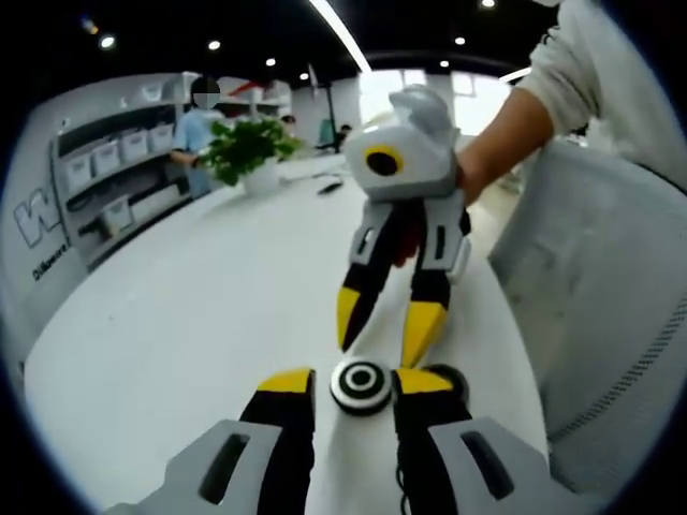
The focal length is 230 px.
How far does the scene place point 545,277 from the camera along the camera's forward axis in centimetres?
18.6

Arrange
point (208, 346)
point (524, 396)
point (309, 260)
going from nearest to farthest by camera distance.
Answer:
point (524, 396) < point (208, 346) < point (309, 260)

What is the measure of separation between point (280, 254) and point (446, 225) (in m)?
0.259

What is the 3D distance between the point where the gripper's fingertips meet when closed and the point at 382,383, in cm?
3.3

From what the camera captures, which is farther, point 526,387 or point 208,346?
point 208,346

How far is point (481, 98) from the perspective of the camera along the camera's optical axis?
3393 millimetres

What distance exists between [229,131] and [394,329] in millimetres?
811

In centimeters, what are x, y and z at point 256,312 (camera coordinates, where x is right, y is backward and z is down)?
(-10.3, -23.3, 5.5)

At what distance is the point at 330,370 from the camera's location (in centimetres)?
16.7

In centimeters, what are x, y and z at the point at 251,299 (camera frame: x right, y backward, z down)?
(-11.6, -25.3, 4.4)

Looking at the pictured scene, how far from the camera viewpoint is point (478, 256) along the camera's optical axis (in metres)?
0.277

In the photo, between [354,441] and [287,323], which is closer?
[354,441]

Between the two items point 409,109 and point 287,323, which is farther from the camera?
point 287,323

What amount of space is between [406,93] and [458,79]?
5.537 metres

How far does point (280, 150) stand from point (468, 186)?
67.7 cm

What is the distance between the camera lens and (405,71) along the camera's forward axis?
3517 mm

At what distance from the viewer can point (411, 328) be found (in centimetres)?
13.8

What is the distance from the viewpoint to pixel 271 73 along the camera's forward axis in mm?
3187

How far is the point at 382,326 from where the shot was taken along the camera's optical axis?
202 mm

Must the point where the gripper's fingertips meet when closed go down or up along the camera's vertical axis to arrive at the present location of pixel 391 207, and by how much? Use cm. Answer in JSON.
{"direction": "up", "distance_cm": 10.4}

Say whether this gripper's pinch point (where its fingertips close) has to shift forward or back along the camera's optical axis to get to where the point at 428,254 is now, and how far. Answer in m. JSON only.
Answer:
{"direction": "forward", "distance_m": 0.033}

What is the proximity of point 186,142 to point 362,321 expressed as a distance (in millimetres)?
1708

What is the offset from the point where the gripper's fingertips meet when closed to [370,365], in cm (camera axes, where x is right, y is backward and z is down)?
(1.2, -3.2, 1.3)

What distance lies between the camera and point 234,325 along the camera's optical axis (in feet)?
0.712

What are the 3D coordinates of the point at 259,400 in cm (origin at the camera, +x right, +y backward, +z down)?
(-3.5, -7.3, 5.4)

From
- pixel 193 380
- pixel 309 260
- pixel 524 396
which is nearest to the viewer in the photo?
pixel 524 396

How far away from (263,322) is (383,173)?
0.595ft
